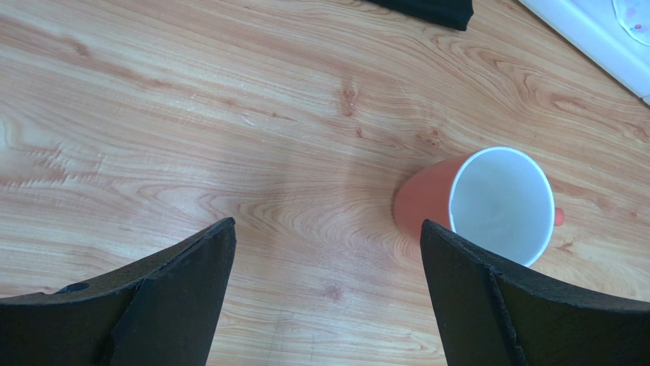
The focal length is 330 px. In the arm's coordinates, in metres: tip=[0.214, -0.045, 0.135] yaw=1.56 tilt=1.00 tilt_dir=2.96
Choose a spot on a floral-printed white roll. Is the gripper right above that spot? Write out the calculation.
Floral-printed white roll: at (630, 21)
Spot straight below the gripper: (287, 224)
Gap right in the image: about 0.370 m
Gap up in the image: about 0.228 m
Image right, in the arm's axes = (cos(yaw), sin(yaw)) = (cos(1.56), sin(1.56)) = (0.011, 1.000)
Image up, in the arm's axes = (-sin(yaw), cos(yaw)) = (-1.000, 0.011)
Move = gap right * image right + gap up * image up = 0.370 * (0.011, 1.000) + 0.228 * (-1.000, 0.011) = (-0.224, 0.373) m
New position = tip + move = (0.214, -0.045) + (-0.224, 0.373) = (-0.010, 0.328) m
Length of the move = sqrt((-0.224)^2 + 0.373^2) = 0.435 m
Lined up (within 0.02 m)? 0.435 >= 0.02, so no
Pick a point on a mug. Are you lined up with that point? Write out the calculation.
Mug: at (481, 192)
Spot straight below the gripper: (287, 224)
Gap right in the image: about 0.152 m
Gap up in the image: about 0.028 m
Image right, in the arm's axes = (cos(yaw), sin(yaw)) = (cos(1.56), sin(1.56)) = (0.011, 1.000)
Image up, in the arm's axes = (-sin(yaw), cos(yaw)) = (-1.000, 0.011)
Move = gap right * image right + gap up * image up = 0.152 * (0.011, 1.000) + 0.028 * (-1.000, 0.011) = (-0.026, 0.152) m
New position = tip + move = (0.214, -0.045) + (-0.026, 0.152) = (0.188, 0.107) m
Length of the move = sqrt((-0.026)^2 + 0.152^2) = 0.154 m
Lined up (within 0.02 m)? 0.154 >= 0.02, so no
